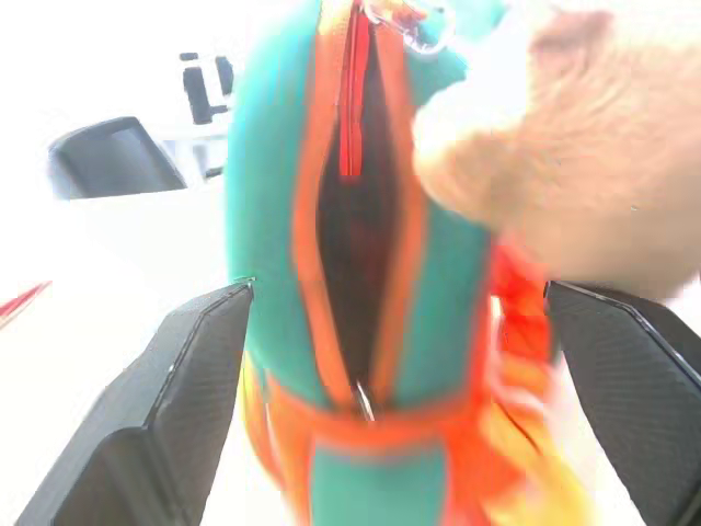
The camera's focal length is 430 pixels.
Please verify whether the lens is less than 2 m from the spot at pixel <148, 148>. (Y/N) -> Y
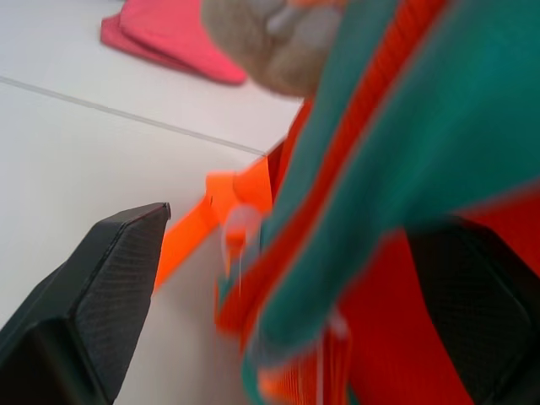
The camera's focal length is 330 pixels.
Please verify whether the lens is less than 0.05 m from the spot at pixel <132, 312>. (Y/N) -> N
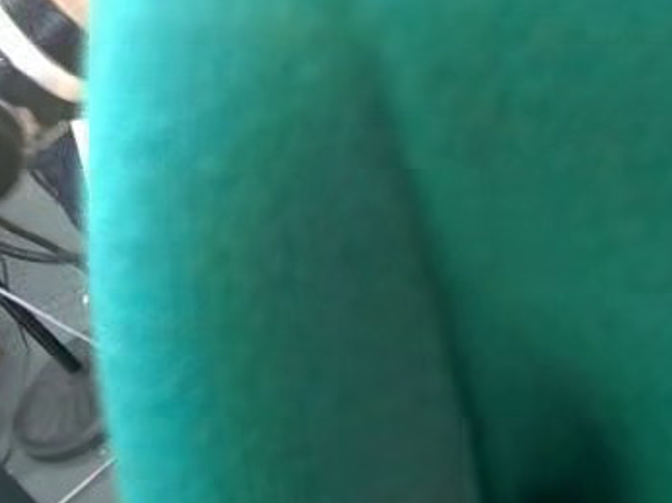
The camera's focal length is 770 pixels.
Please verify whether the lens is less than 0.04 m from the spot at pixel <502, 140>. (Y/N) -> N
